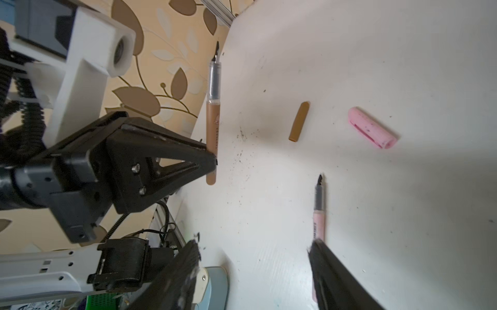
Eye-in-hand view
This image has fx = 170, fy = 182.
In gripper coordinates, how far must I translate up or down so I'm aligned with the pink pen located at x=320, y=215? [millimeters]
Move 62 mm down.
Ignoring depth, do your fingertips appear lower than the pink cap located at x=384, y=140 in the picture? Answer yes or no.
Yes.
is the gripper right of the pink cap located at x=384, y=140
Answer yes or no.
no
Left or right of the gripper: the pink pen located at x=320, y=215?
Should be right.
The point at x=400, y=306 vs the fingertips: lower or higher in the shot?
In the shot, the point at x=400, y=306 appears lower than the fingertips.
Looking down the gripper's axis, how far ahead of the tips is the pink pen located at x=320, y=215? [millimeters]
About 82 mm along the axis.
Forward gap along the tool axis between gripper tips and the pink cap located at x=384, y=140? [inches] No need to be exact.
Something like 4 in.
